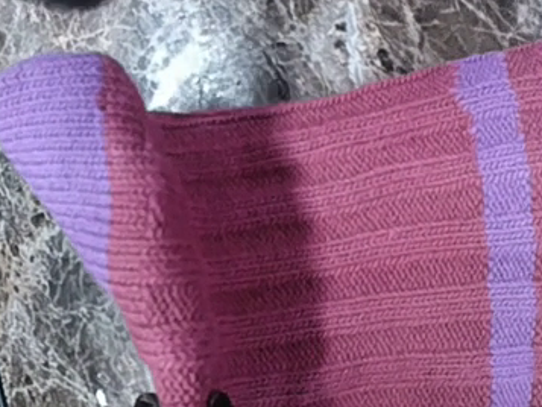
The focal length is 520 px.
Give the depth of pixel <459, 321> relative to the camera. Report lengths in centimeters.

Maybe 9.4 centimeters.

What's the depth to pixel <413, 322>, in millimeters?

97 millimeters.

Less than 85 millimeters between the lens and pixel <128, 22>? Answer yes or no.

No.

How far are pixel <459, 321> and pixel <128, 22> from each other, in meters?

It's about 0.104 meters.

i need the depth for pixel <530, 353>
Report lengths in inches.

Somewhere near 3.5 inches.

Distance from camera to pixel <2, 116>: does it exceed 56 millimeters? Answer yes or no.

Yes.

